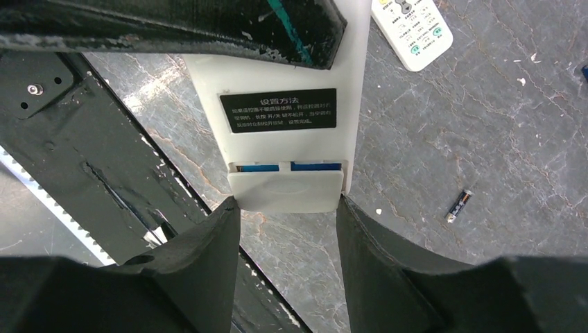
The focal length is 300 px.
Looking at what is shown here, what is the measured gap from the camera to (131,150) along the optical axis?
30.0 centimetres

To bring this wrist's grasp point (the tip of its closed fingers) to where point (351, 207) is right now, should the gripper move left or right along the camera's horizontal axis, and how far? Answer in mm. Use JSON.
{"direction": "right", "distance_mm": 25}

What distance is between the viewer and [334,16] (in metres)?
0.069

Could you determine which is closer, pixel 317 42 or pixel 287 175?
pixel 317 42

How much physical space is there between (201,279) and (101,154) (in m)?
0.281

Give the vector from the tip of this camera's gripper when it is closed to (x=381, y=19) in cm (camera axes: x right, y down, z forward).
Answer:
(8.1, -15.1, 11.9)

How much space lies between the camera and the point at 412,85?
30.6 cm

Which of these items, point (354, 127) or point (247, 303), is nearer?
point (354, 127)

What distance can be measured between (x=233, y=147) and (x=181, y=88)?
21.2 cm

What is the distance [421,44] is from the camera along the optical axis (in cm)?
27.6

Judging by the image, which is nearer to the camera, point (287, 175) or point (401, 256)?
point (401, 256)

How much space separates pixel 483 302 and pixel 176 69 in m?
0.303

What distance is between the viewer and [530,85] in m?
0.315

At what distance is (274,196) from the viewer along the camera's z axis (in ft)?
0.439

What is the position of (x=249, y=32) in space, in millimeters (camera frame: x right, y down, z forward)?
(-10, -31, 70)

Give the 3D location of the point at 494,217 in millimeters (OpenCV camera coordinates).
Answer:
(240, 60, 352)

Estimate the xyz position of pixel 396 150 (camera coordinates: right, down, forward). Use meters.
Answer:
(0.112, -0.017, 0.322)

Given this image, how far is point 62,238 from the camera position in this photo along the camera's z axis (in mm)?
316

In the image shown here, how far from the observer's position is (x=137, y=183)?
1.010ft

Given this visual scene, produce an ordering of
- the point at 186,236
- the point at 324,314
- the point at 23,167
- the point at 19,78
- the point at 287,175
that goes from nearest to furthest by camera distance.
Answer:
the point at 186,236 → the point at 287,175 → the point at 19,78 → the point at 23,167 → the point at 324,314

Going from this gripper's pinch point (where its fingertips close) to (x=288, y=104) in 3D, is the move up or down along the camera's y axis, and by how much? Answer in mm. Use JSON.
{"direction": "up", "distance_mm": 37}

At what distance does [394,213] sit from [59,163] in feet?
1.167

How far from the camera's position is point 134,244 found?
32.1 centimetres

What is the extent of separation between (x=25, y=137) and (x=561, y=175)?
57.5 centimetres

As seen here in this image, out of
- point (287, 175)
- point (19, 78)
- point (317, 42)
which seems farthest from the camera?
point (19, 78)

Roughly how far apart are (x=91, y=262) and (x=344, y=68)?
1.189 ft

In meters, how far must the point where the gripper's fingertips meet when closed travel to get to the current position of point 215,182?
0.184
